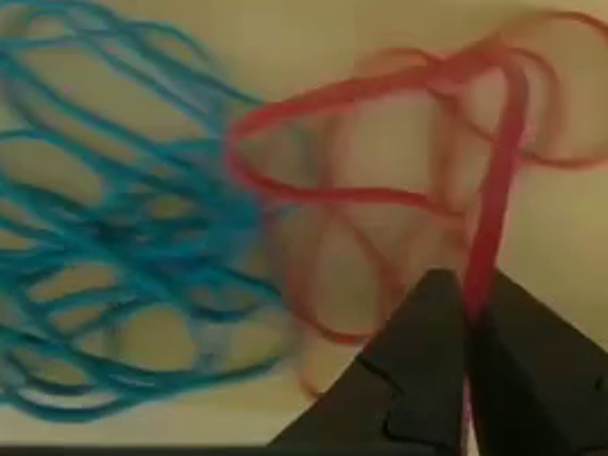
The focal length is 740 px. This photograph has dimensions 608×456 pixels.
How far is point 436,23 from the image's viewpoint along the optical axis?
0.517ft

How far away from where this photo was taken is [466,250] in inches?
6.91

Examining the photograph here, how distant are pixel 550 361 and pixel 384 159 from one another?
0.100m

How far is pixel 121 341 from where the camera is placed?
0.182 meters

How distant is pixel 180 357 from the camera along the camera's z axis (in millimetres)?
183

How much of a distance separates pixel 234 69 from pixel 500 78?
0.195 ft

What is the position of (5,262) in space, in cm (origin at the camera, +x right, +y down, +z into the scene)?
(-6.4, 0.7, 17.0)

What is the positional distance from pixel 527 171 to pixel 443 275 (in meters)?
0.078

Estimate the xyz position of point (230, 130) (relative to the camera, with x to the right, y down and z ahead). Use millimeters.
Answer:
(-16, -22, 164)

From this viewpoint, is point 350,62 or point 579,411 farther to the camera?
point 350,62

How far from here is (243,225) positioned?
17.1 cm

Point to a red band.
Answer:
(391, 130)

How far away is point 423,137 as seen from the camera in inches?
6.54

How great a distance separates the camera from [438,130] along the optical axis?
6.52 inches

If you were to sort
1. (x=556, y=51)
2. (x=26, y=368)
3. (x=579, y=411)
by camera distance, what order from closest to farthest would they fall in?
(x=579, y=411) → (x=556, y=51) → (x=26, y=368)

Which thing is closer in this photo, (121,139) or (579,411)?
(579,411)

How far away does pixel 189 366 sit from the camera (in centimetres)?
18.4

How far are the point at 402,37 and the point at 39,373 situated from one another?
0.376 ft
